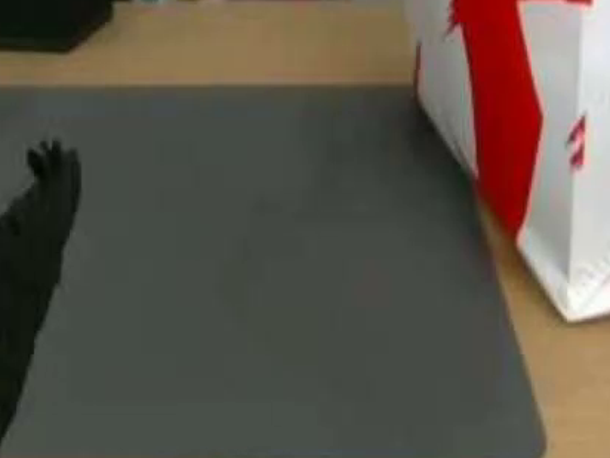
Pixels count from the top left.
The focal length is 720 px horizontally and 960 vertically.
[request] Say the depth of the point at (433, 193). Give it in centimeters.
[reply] 52.1 centimetres
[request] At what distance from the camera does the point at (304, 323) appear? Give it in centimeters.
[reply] 41.7 centimetres
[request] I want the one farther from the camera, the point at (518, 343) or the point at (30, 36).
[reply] the point at (30, 36)
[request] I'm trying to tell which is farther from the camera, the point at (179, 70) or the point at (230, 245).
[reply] the point at (179, 70)
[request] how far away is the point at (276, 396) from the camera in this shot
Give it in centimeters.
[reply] 37.4 centimetres
